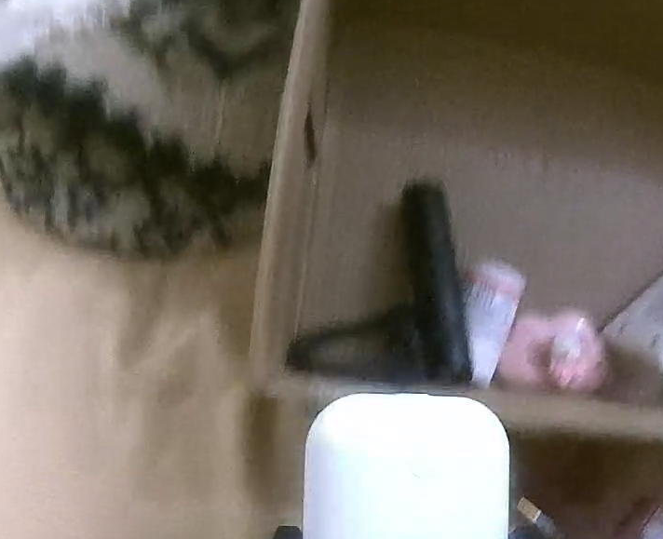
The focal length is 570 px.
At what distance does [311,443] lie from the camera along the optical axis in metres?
0.103

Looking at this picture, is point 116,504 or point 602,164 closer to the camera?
point 116,504

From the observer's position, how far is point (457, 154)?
0.287 meters

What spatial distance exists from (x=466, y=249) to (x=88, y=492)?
8.23 inches

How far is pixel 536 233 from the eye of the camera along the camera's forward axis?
0.918ft

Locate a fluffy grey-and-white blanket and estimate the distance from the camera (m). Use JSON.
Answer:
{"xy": [87, 64], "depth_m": 0.258}

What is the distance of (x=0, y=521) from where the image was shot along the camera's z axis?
210 millimetres

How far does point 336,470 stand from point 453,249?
17.1 cm

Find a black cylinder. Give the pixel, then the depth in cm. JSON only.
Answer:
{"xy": [437, 278], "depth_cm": 24.4}

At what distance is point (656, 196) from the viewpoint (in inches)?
11.22

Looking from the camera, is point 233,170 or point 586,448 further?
point 233,170

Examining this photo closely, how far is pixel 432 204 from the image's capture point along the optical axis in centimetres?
26.4

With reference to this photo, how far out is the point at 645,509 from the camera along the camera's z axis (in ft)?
0.720

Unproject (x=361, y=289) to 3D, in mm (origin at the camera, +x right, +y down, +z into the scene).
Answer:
(14, 9, 270)

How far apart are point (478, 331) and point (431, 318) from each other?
21 mm

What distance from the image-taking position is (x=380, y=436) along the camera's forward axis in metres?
0.101

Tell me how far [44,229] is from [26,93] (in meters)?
0.078

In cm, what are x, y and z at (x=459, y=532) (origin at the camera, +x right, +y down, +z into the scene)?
(2.3, 4.9, 9.6)

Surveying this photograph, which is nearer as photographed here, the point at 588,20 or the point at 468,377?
the point at 468,377
